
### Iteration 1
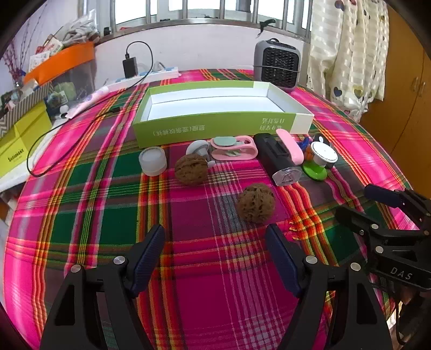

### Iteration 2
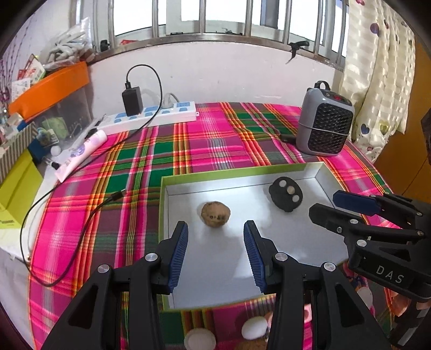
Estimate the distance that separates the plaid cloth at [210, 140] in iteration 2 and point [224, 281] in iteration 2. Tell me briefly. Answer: The distance is about 241 mm.
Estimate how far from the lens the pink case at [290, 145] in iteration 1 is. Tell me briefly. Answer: Maybe 163 mm.
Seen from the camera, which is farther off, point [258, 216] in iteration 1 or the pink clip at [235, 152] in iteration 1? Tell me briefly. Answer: The pink clip at [235, 152] in iteration 1 is further.
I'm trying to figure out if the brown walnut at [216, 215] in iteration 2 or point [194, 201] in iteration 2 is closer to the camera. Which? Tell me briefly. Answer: The brown walnut at [216, 215] in iteration 2, it seems.
